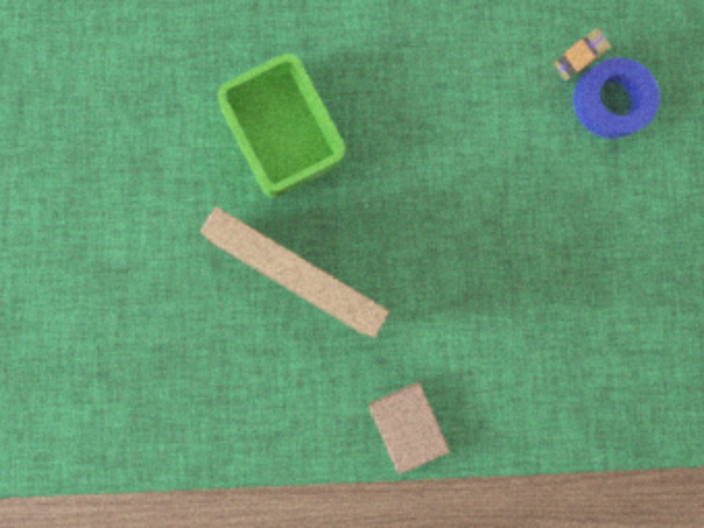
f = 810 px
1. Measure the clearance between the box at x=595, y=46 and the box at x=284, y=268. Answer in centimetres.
Approx. 23.2 centimetres
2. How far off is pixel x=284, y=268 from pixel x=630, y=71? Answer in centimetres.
Approx. 30.9 centimetres
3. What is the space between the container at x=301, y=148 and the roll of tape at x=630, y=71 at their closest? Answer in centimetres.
Approx. 18.4 centimetres
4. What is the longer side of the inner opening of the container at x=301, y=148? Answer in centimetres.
Approx. 7.7 centimetres
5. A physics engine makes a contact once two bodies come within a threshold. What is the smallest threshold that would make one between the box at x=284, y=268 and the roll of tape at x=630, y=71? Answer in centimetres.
Approx. 21.6 centimetres
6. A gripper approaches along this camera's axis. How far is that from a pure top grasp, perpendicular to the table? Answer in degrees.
Approx. 6 degrees
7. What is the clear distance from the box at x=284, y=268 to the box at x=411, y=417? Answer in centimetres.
Approx. 4.9 centimetres
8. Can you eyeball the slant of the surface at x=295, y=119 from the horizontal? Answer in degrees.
Approx. 0 degrees
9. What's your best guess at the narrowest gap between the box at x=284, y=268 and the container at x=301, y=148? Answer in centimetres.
Approx. 3.3 centimetres
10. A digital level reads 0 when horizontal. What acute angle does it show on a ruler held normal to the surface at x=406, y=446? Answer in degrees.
Approx. 90 degrees
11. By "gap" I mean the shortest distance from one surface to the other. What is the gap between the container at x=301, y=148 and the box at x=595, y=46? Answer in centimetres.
Approx. 18.0 centimetres
